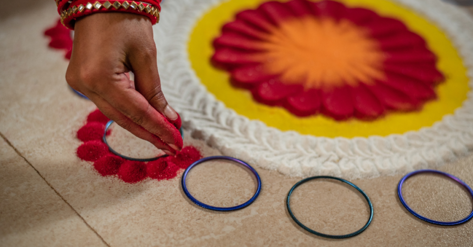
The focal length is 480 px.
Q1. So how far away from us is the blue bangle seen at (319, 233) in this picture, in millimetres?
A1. Roughly 356 millimetres from the viewpoint.

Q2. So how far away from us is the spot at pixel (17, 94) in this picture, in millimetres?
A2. Roughly 452 millimetres from the viewpoint.

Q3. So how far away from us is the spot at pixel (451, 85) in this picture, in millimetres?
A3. Roughly 517 millimetres from the viewpoint.

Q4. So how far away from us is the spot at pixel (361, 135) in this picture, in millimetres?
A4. Roughly 446 millimetres from the viewpoint.

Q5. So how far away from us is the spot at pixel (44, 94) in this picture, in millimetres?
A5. Roughly 455 millimetres from the viewpoint.

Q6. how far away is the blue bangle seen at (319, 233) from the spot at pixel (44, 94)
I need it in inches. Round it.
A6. Somewhere around 11 inches.

